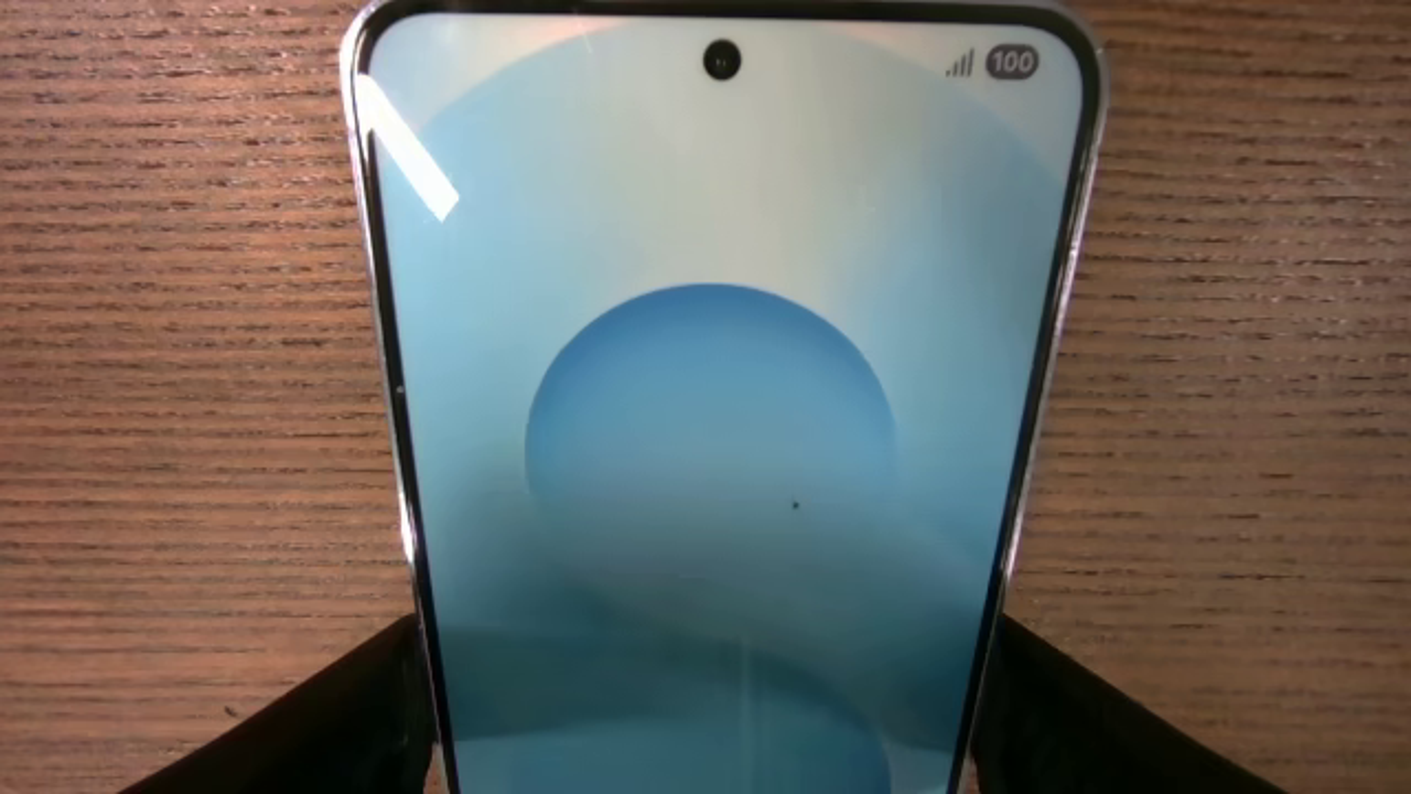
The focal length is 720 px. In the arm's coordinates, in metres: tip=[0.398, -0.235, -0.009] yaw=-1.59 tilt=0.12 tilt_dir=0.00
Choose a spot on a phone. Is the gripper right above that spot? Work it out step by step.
Phone: pixel (711, 378)
Spot straight below the gripper: (699, 653)
Offset right in the image ~ 0.000 m
Offset up in the image ~ 0.041 m
Image right, in the arm's axes = (cos(yaw), sin(yaw)) = (cos(-1.59), sin(-1.59)) = (-0.019, -1.000)
Image up, in the arm's axes = (-sin(yaw), cos(yaw)) = (1.000, -0.019)
Move = offset right * image right + offset up * image up = 0.000 * (-0.019, -1.000) + 0.041 * (1.000, -0.019) = (0.041, -0.001) m
Goal = tip + move = (0.398, -0.235) + (0.041, -0.001) = (0.439, -0.236) m
Length of the move = sqrt(0.041**2 + (-0.001)**2) = 0.041 m
Lined up (within 0.02 m)? 0.041 >= 0.02, so no
